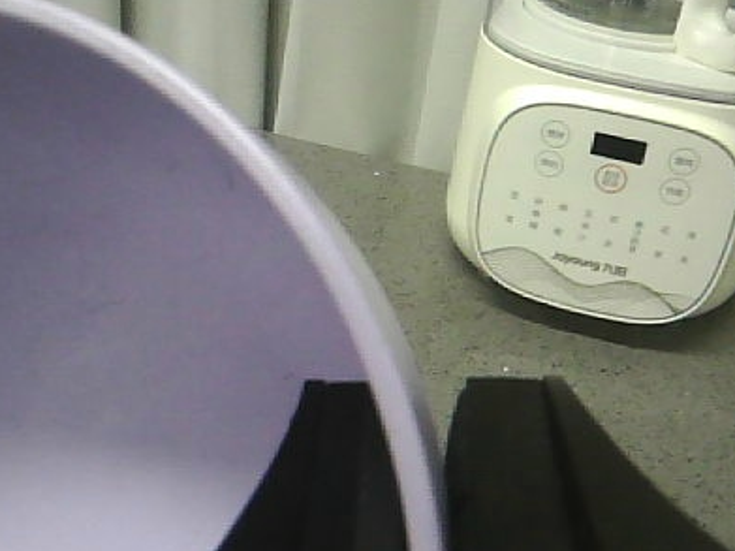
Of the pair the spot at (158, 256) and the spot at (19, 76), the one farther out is the spot at (158, 256).
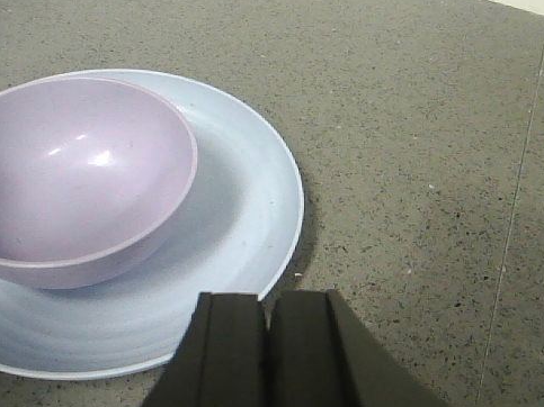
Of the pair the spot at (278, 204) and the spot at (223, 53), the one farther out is the spot at (223, 53).
